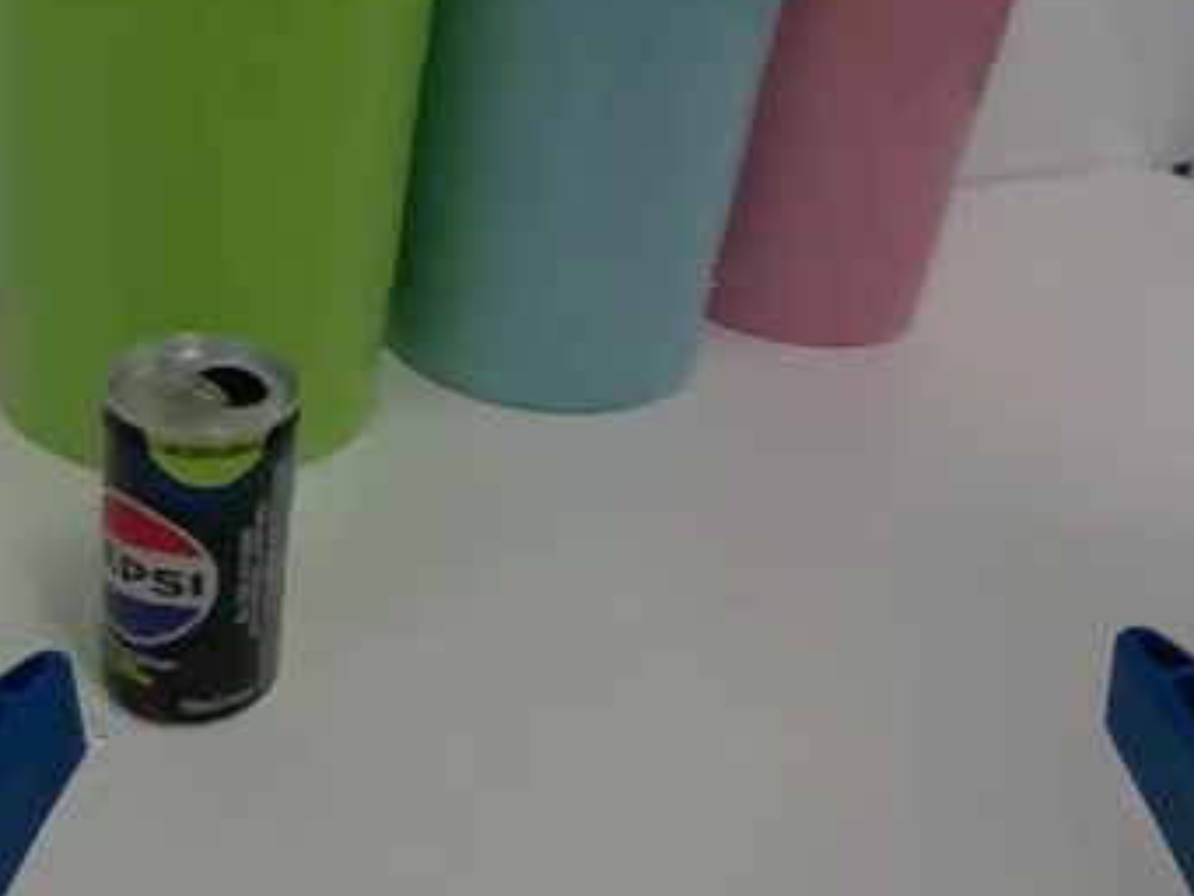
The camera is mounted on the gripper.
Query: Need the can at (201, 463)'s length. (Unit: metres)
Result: 0.111 metres
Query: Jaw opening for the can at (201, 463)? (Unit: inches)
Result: 1.9 inches
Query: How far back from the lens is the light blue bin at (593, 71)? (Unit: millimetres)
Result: 525 millimetres
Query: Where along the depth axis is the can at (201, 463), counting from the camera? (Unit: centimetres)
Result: 35.9 centimetres
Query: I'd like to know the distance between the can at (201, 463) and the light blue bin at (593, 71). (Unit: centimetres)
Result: 23.3 centimetres
